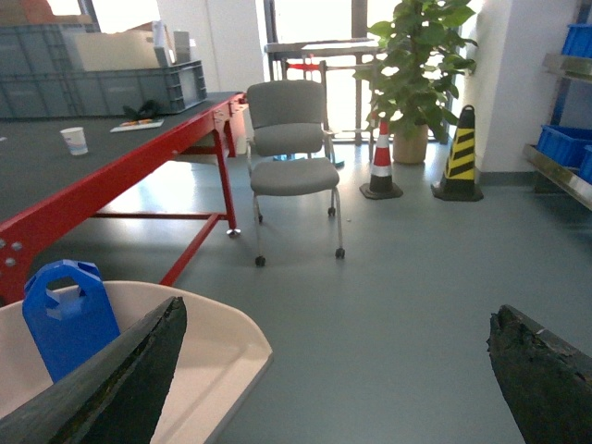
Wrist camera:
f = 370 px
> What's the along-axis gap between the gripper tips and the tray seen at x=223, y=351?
approximately 4.5in
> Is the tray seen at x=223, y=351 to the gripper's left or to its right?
left
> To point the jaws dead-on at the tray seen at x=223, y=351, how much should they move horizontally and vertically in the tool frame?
2.7in left / 5.8in down
